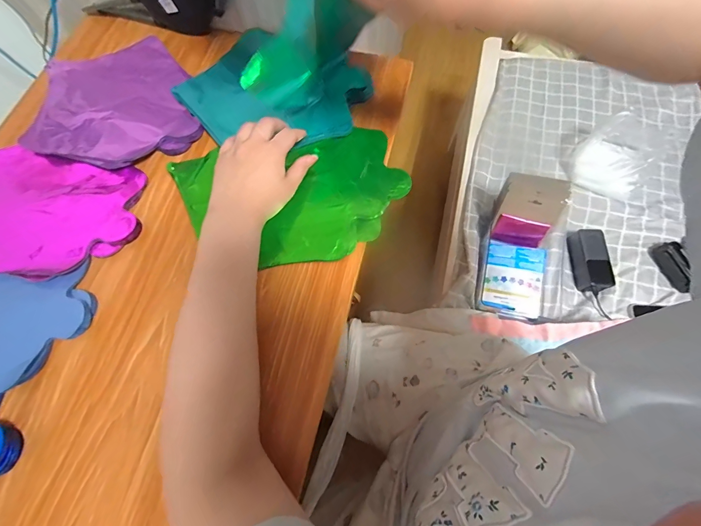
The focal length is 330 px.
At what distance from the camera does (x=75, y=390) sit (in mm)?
352

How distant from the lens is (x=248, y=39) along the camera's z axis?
48.4 centimetres

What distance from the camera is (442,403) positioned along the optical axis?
0.491m

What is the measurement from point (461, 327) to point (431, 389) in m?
0.187

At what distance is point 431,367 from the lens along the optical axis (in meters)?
0.525

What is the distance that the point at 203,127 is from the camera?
0.451m

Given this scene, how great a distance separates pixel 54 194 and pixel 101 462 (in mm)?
336

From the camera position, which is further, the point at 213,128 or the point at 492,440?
the point at 213,128

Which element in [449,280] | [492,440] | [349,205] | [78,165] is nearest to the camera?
[492,440]

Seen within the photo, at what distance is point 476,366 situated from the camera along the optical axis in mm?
527

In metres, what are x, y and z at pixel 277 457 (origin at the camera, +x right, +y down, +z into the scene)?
(-0.068, 0.183, 0.308)

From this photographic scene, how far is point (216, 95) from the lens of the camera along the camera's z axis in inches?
18.50

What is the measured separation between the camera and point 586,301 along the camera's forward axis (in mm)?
705

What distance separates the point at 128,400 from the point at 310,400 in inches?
7.70

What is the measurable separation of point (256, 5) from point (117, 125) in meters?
0.263

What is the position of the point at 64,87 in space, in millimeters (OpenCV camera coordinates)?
(-428, -262, 490)

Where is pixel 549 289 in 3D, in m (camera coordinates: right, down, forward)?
(0.440, 0.059, 0.726)

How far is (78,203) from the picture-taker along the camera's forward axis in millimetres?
421

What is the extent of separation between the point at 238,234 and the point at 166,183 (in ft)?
0.626

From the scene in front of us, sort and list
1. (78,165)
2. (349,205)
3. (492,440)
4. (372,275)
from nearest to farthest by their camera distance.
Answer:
(492,440) → (349,205) → (78,165) → (372,275)

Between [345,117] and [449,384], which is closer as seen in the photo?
[345,117]

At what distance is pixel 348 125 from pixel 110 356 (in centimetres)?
40.6

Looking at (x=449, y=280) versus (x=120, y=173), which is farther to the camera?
(x=449, y=280)
